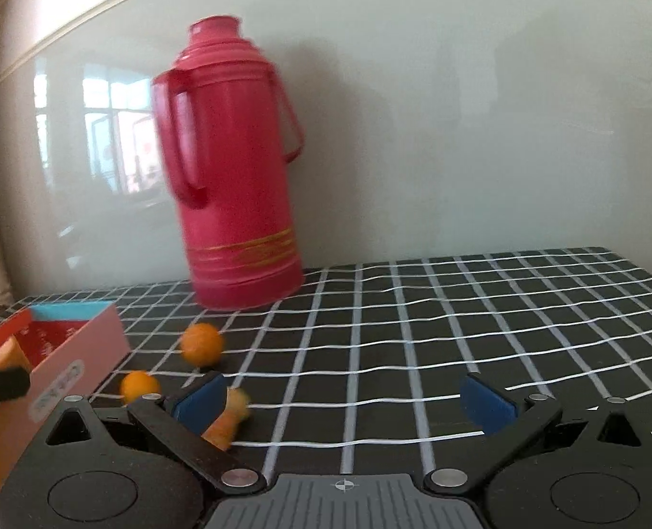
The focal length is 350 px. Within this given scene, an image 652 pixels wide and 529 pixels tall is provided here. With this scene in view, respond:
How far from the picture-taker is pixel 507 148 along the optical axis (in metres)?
0.460

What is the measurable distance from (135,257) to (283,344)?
15.47 inches

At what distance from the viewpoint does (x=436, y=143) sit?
1.544 ft

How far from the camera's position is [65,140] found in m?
0.517

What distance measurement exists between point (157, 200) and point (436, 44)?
0.494 meters

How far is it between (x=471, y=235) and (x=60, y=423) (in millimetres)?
528

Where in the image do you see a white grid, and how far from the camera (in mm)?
(489, 322), 309 mm

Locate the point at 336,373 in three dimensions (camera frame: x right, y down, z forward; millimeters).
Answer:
(8, 85, 270)

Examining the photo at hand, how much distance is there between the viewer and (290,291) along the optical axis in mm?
435

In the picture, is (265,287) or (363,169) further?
(363,169)

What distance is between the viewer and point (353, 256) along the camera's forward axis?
527 mm

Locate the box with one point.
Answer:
(73,354)

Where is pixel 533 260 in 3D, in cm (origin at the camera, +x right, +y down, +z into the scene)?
(29.4, -1.0, 44.7)

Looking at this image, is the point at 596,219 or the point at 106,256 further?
the point at 106,256

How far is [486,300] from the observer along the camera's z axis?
0.354 meters

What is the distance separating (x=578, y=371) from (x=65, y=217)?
0.806 m

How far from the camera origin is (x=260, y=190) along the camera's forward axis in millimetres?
390

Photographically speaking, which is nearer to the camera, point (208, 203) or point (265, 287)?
point (208, 203)

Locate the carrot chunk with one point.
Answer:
[3,354]

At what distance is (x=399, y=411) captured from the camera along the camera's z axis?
0.716ft
